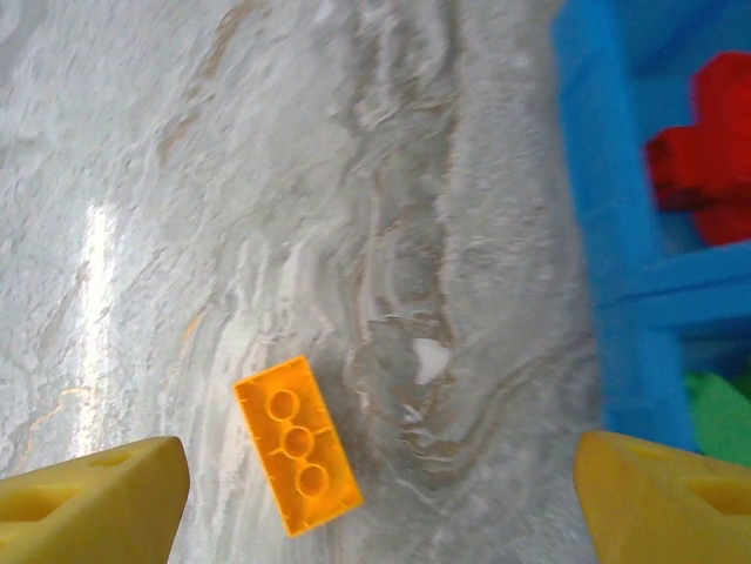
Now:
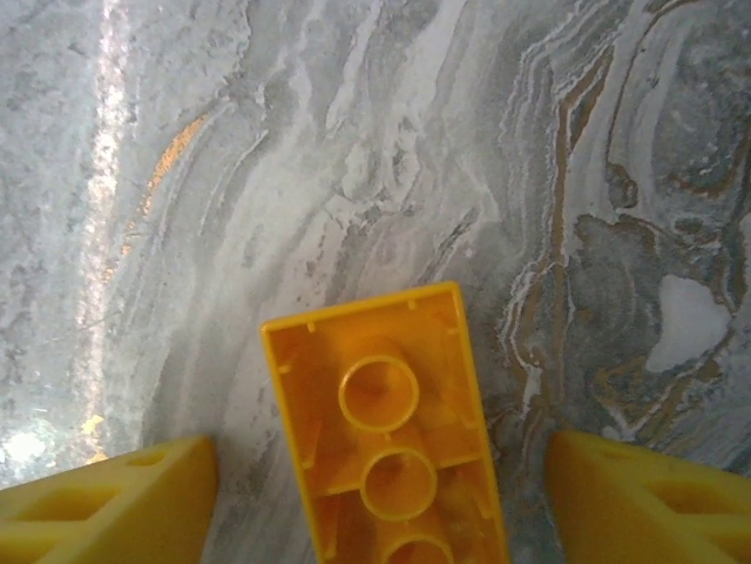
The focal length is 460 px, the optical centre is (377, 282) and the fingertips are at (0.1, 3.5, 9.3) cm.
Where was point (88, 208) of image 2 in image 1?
[155, 359]
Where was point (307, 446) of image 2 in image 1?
[257, 432]
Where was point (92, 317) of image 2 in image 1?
[159, 407]
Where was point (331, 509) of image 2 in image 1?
[271, 461]
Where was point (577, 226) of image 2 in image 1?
[368, 325]
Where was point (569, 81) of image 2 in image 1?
[350, 268]
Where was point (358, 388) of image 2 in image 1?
[274, 404]
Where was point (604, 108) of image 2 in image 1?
[368, 275]
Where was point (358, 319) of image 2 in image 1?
[270, 376]
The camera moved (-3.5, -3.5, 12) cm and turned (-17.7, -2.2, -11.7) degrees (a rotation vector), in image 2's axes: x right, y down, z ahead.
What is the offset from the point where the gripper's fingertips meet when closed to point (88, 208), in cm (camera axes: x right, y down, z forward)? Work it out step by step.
In image 1: (155, 359)
Lens distortion: small
Corrected for the turn = (155, 359) rotated by (17.7, 2.2, 11.7) degrees = (178, 172)
Shift in x = 178 - 88 = 90 px
Pixels from centre = 178 - 377 = -199 px
Depth = (focal length * move right - pixels from centre * move ahead) / shift = (460 * (-3.5) - (-199) * 12) / 90 = (-1610 - (-2388)) / 90 = 778 / 90 = 8.6 cm
Right of the camera = (x - centre x) * depth / focal length = (88 - 377) * 8.6 / 460 = -5.4 cm
Down from the camera = (y - centre y) * depth / focal length = (208 - 282) * 8.6 / 460 = -1.4 cm
From the fingertips = (right, down, depth) - fingertips = (-5.4, -1.4, 8.6) - (0.1, 3.5, 9.3) = (-5.5, -4.9, -0.7) cm
Between the fingers? no
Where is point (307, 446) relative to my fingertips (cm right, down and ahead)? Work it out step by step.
In image 1: (257, 432)
Lens distortion: small
Corrected for the turn = (257, 432) rotated by (17.7, 2.2, 11.7) degrees = (268, 261)
Shift in y = 261 - 446 = -185 px
Pixels from centre = 261 - 282 = -21 px
Depth = (focal length * move down - pixels from centre * move ahead) / shift = (460 * (-3.5) - (-21) * 12) / (-185) = (-1610 - (-252)) / (-185) = -1358 / (-185) = 7.3 cm
Right of the camera = (x - centre x) * depth / focal length = (307 - 377) * 7.3 / 460 = -1.1 cm
Down from the camera = (y - centre y) * depth / focal length = (446 - 282) * 7.3 / 460 = 2.6 cm
From the fingertips = (right, down, depth) - fingertips = (-1.1, 2.6, 7.3) - (0.1, 3.5, 9.3) = (-1.2, -0.9, -2.0) cm
Between the fingers? maybe
